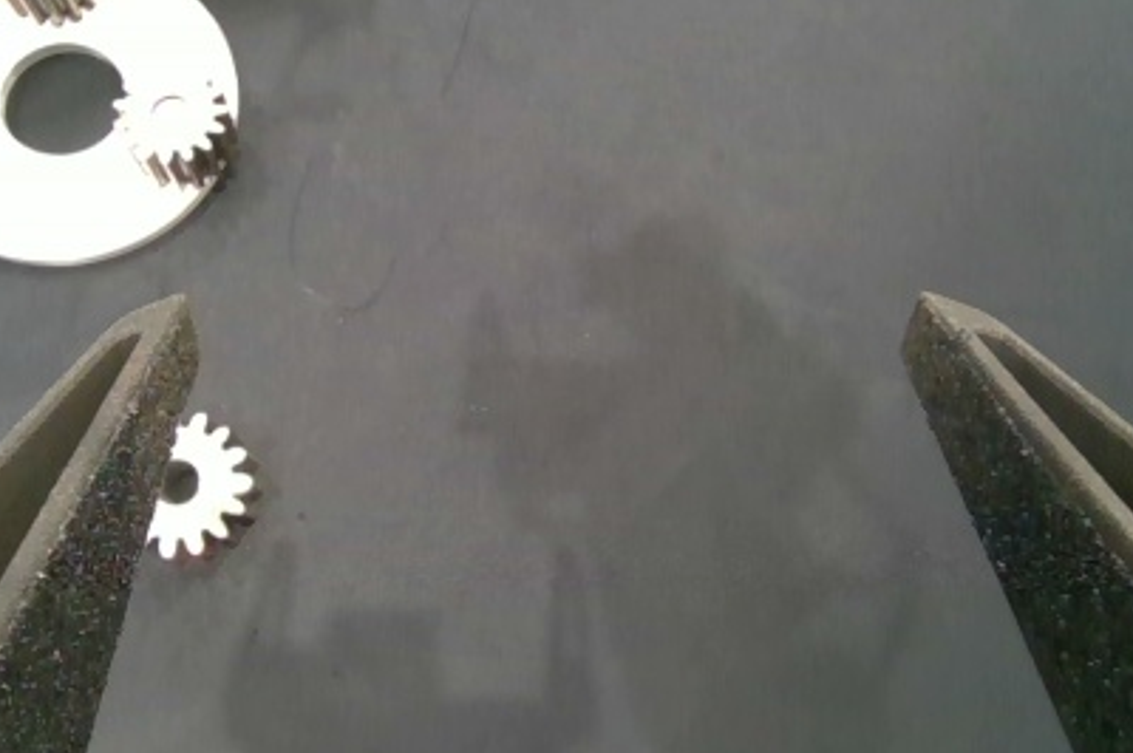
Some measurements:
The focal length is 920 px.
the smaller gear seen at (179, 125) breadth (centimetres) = 3.9
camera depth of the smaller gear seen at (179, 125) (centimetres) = 34.7
